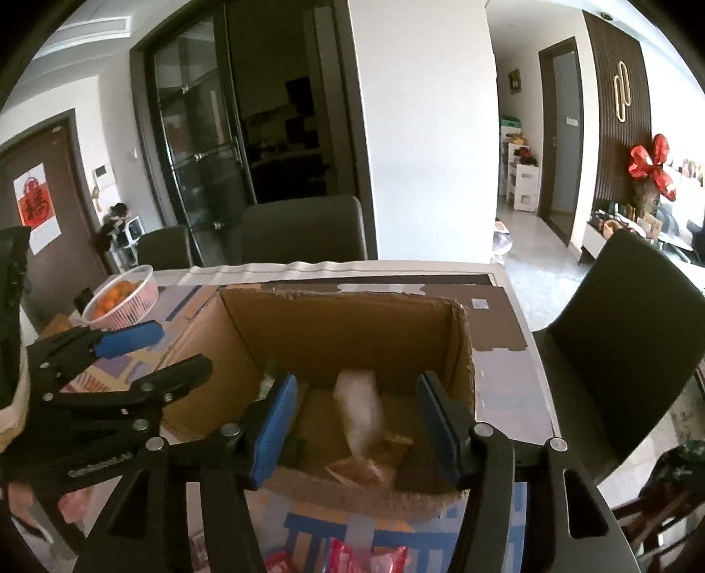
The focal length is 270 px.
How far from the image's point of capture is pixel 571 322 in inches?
20.64

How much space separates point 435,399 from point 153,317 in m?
0.661

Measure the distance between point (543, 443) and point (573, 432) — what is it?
0.334 metres

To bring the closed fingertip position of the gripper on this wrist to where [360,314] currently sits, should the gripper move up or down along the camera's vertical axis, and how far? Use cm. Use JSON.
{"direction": "up", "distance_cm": 2.8}

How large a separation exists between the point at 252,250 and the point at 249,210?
0.119m

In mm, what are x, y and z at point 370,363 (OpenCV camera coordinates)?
(14, 59, 265)

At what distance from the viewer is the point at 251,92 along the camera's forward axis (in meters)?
1.133

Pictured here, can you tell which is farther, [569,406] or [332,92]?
[332,92]

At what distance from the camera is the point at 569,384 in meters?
0.488

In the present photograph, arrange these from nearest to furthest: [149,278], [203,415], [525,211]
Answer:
[203,415] < [149,278] < [525,211]

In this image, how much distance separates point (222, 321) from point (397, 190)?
3.681ft

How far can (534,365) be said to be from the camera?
307 millimetres

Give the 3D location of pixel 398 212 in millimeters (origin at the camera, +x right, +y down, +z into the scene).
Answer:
(201, -438, 1248)

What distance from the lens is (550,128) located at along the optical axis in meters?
2.001

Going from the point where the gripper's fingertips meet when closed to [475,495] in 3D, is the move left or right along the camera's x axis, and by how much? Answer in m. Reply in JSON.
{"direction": "right", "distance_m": 0.028}

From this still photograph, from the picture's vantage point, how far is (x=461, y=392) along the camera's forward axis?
16.4 cm

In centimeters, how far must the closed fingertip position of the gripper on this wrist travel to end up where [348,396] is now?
12.6

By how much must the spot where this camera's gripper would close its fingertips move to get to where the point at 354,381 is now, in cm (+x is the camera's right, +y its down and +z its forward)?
(-0.4, 3.9, 12.8)

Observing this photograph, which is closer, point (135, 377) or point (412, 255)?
point (135, 377)

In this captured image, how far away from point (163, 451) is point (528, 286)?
2.012m

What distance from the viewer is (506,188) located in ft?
10.015

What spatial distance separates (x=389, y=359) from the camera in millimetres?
255

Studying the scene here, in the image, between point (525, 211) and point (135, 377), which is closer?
point (135, 377)

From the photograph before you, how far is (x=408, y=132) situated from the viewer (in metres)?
0.999

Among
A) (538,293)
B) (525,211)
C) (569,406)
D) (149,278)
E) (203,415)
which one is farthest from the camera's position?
(525,211)

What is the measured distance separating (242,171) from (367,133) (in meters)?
0.789

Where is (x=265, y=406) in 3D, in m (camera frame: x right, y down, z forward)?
(-0.032, 0.036, 0.086)
